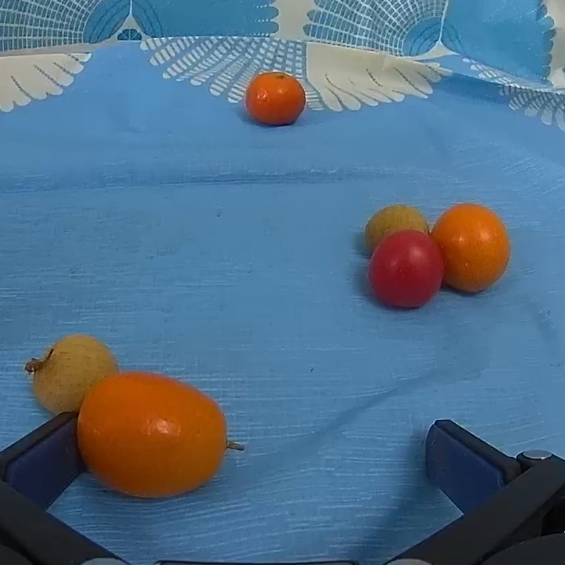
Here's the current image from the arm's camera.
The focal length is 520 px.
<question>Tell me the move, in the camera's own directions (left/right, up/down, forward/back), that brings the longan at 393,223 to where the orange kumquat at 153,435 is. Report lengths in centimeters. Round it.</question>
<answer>left: 8 / down: 7 / back: 9</answer>
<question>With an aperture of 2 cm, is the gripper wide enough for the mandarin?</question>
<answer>no</answer>
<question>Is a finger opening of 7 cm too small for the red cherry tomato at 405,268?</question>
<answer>no</answer>
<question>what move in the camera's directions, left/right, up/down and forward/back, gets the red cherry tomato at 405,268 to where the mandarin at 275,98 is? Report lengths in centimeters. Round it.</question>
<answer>left: 5 / up: 11 / forward: 11</answer>
